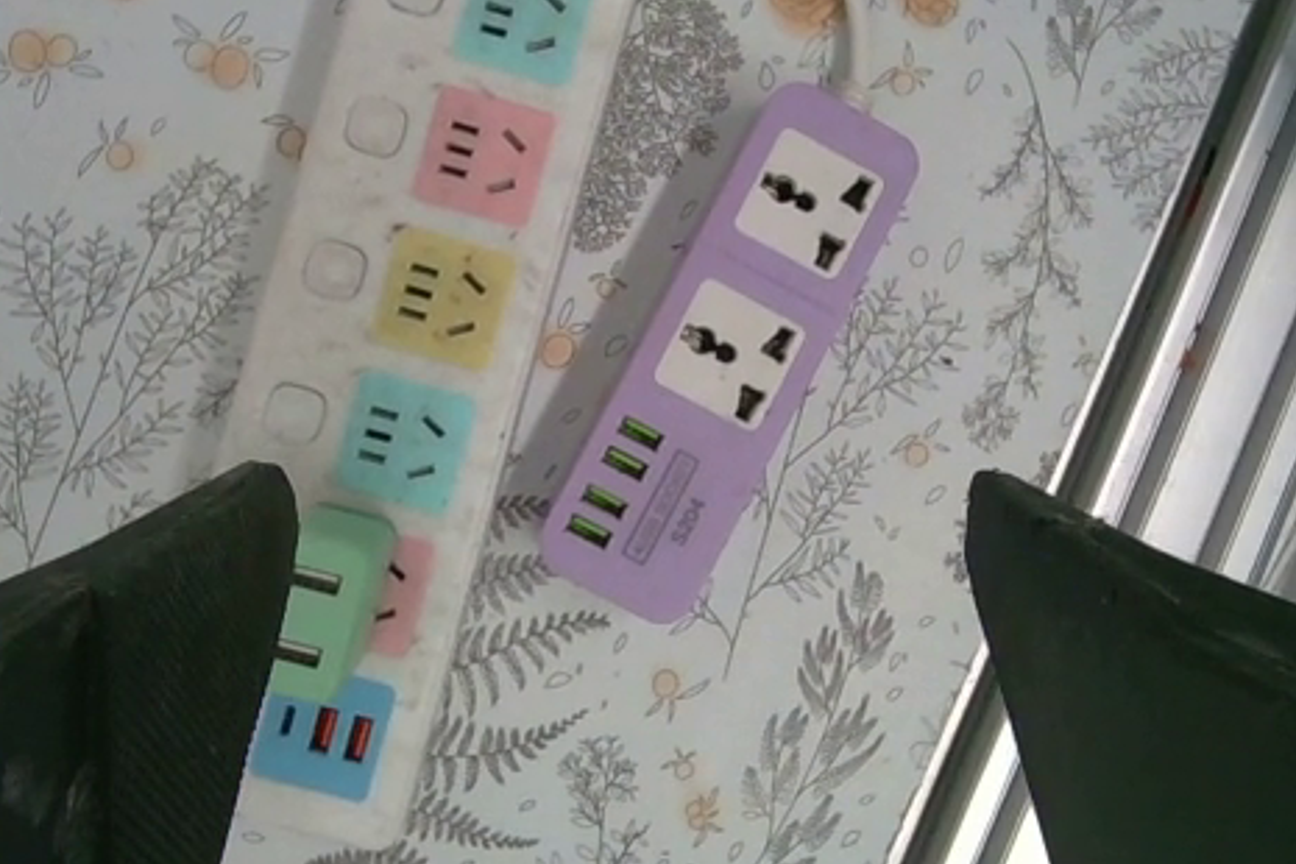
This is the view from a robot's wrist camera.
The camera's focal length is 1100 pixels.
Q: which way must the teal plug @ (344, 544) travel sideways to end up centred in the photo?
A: right
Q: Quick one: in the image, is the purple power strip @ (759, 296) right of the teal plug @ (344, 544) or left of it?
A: right
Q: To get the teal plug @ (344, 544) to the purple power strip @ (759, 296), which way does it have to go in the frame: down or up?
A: up
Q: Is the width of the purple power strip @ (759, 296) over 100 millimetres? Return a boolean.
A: false
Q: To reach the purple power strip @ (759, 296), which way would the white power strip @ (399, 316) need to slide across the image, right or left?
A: right
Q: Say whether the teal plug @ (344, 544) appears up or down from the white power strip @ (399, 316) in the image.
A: down
